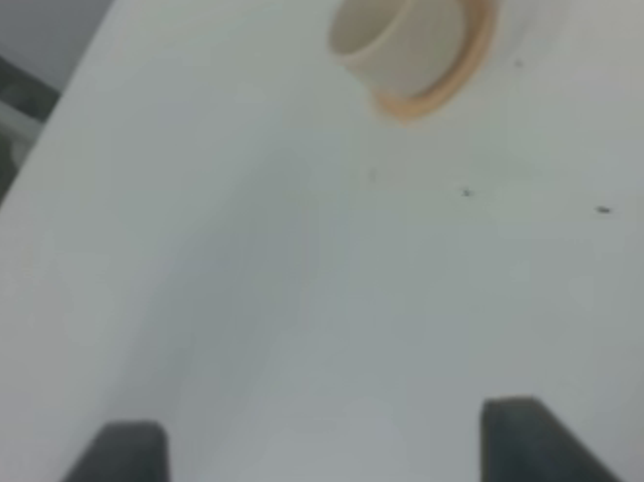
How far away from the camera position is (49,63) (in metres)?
2.408

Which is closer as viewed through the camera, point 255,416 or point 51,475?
point 255,416

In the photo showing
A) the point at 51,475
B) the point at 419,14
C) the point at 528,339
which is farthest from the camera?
the point at 51,475

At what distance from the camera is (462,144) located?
475mm

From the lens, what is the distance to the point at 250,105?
625 mm

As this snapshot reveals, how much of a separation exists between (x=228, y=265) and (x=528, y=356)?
0.205 metres

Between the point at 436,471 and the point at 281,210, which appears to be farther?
the point at 281,210

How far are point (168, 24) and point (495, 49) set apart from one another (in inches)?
12.89

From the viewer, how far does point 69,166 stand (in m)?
0.775

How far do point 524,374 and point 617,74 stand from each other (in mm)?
116

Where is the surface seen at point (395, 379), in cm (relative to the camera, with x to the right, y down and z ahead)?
(2.7, 5.2, 44.2)

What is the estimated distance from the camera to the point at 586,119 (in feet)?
1.408

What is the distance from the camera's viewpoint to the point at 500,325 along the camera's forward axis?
415 millimetres

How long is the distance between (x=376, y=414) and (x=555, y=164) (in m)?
0.114

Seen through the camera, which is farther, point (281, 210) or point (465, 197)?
point (281, 210)

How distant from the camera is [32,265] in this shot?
2.441 ft

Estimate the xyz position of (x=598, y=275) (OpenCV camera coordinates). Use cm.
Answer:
(9.1, 1.1, 39.3)

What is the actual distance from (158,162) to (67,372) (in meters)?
0.130

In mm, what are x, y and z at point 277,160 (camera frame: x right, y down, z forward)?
(-22, -40, 578)

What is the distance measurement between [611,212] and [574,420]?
0.073m

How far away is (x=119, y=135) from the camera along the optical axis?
2.414ft

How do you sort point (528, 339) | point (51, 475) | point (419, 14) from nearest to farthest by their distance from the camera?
point (528, 339) < point (419, 14) < point (51, 475)

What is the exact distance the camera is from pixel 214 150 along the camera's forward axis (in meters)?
0.632
